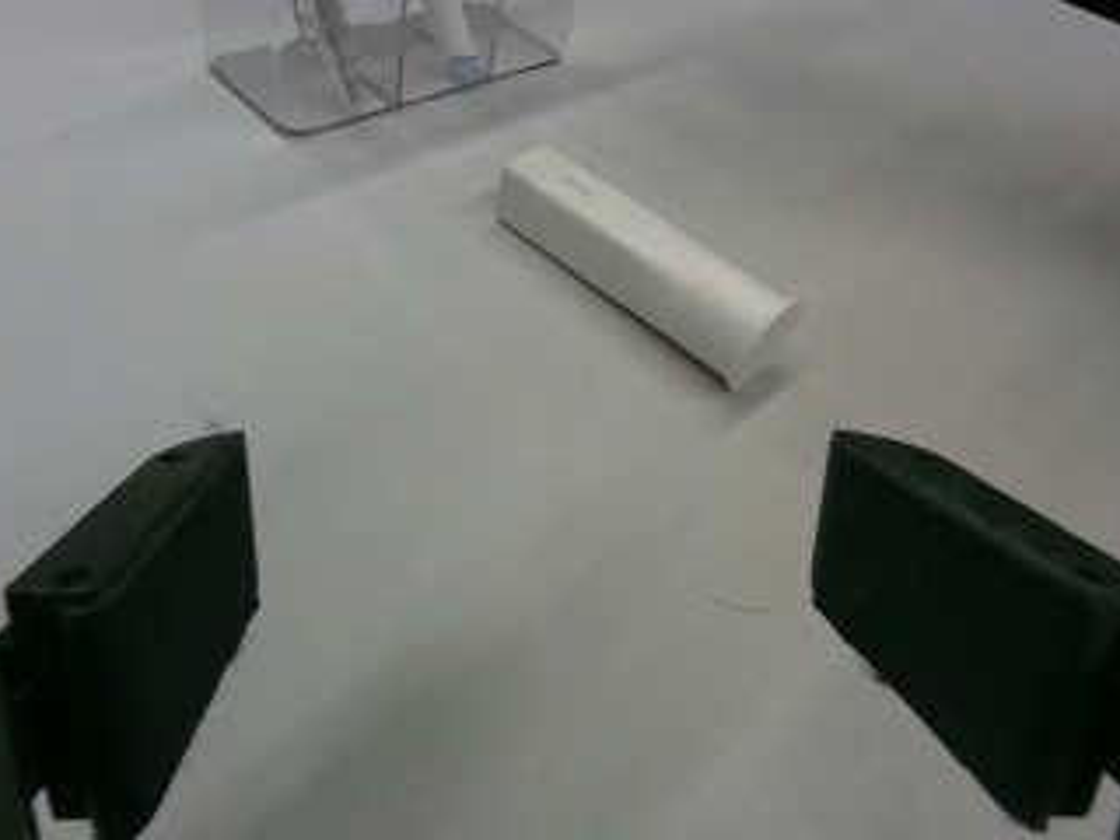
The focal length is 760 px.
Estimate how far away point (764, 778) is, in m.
0.136
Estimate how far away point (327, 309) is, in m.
0.198
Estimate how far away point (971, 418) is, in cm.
20.2
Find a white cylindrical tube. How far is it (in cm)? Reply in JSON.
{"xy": [715, 309], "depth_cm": 18.7}
